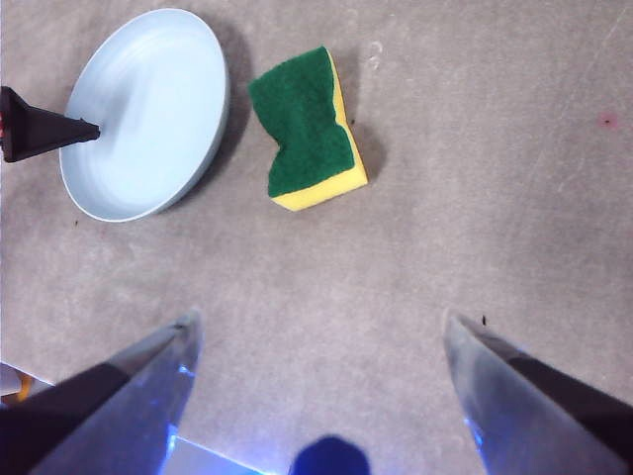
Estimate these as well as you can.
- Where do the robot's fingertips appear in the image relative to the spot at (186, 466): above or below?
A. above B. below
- A. above
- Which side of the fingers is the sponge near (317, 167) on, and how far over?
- 0.004 metres left
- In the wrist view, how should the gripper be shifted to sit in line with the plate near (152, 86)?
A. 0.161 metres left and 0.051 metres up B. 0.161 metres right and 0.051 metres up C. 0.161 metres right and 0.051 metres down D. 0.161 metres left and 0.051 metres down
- A. 0.161 metres left and 0.051 metres up
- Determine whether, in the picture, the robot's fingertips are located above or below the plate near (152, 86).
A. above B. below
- B. below
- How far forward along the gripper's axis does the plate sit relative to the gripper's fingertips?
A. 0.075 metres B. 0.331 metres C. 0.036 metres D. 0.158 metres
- B. 0.331 metres
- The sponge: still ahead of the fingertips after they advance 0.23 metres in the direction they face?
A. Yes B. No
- B. No
